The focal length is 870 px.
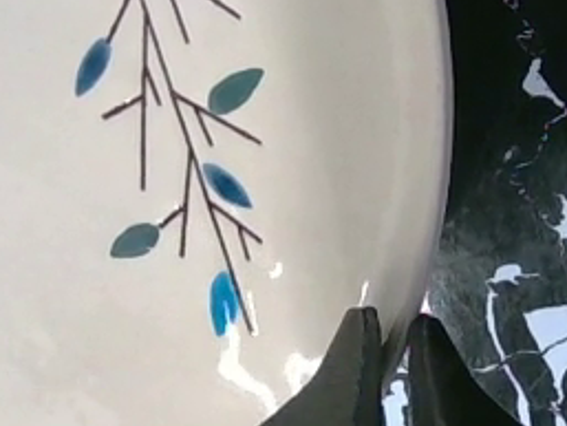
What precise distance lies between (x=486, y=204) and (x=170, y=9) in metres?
0.08

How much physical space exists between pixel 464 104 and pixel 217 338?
7.5 cm

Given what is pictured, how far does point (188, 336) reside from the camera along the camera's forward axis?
19.7 cm

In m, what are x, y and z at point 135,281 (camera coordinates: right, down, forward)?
(-0.032, 0.015, 0.199)

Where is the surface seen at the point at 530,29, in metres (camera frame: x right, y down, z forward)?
(0.052, -0.039, 0.177)

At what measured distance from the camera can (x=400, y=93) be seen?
15.9 centimetres

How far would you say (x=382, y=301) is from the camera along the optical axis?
154mm

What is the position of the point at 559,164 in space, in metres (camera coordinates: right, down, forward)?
(0.061, -0.011, 0.186)

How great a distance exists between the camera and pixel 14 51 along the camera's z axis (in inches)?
7.85

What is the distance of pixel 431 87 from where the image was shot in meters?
0.16

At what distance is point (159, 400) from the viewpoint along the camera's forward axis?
203 millimetres

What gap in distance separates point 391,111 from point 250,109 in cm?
3.1

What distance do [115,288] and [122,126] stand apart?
37 millimetres

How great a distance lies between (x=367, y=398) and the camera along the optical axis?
0.11 m

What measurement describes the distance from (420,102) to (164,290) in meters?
0.07

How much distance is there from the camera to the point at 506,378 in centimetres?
21.3

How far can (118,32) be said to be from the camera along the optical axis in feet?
0.61

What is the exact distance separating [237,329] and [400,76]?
0.07 meters
